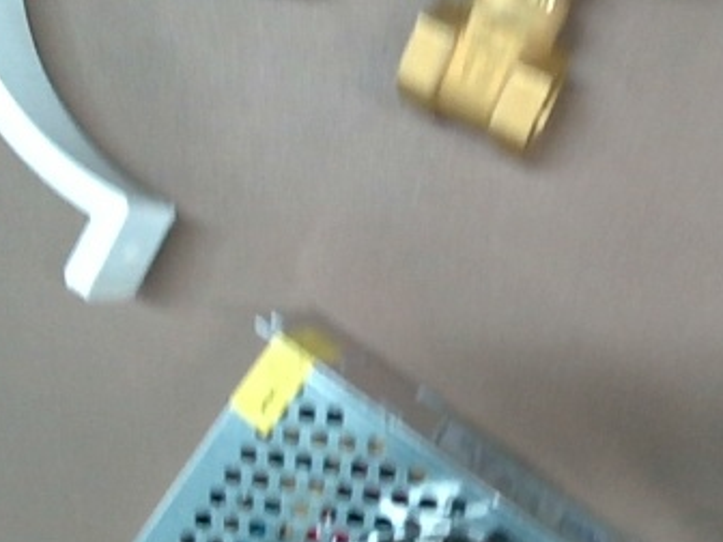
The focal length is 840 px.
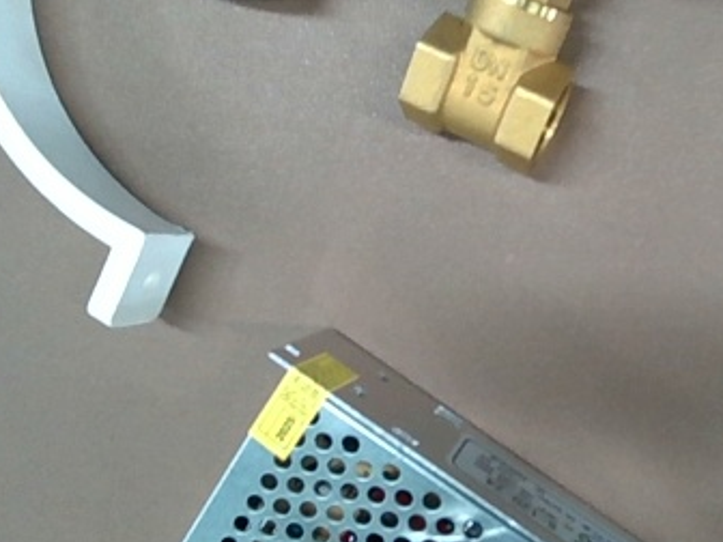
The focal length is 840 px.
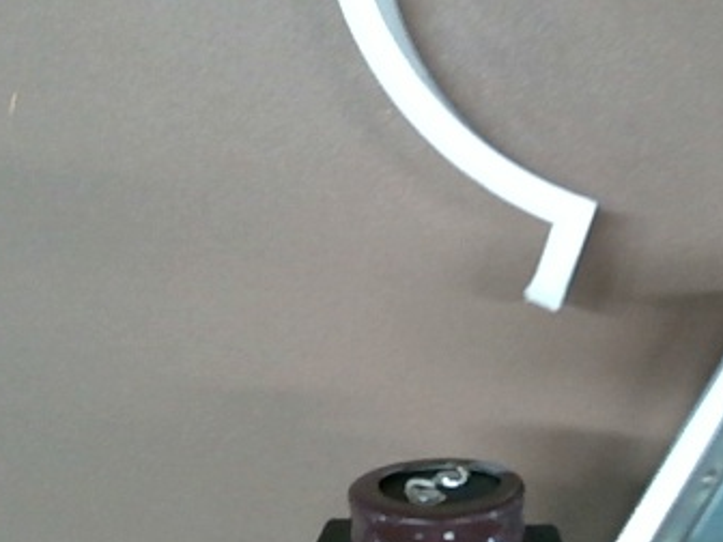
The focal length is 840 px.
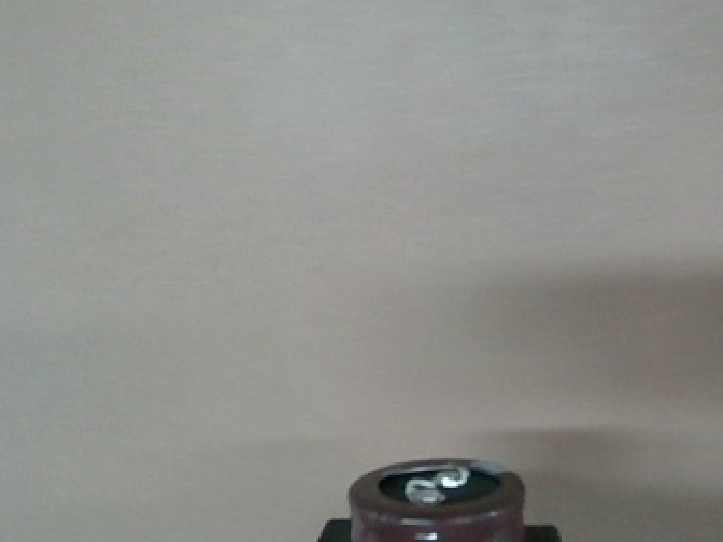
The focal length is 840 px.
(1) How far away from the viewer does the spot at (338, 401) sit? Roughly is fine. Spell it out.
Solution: twenty-two centimetres
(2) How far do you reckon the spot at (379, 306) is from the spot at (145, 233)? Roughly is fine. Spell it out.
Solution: seven centimetres
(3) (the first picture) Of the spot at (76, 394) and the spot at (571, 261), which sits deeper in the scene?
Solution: the spot at (76, 394)
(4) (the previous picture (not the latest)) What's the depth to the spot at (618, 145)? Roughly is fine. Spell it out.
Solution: nineteen centimetres
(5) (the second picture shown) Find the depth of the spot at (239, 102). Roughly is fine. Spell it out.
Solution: twenty-two centimetres
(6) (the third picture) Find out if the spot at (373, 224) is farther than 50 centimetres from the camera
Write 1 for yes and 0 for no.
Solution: 0
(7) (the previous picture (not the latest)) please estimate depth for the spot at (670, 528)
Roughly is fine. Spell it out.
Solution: seventeen centimetres
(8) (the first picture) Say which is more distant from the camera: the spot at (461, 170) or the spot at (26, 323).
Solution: the spot at (26, 323)
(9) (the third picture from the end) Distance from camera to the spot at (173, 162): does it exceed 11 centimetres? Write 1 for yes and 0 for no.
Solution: 1
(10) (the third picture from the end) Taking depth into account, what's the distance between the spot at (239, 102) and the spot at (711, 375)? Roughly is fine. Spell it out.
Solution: fourteen centimetres
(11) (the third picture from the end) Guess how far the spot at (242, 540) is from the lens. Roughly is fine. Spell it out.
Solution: nineteen centimetres
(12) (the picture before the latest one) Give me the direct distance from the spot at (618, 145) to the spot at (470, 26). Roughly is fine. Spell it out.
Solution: five centimetres
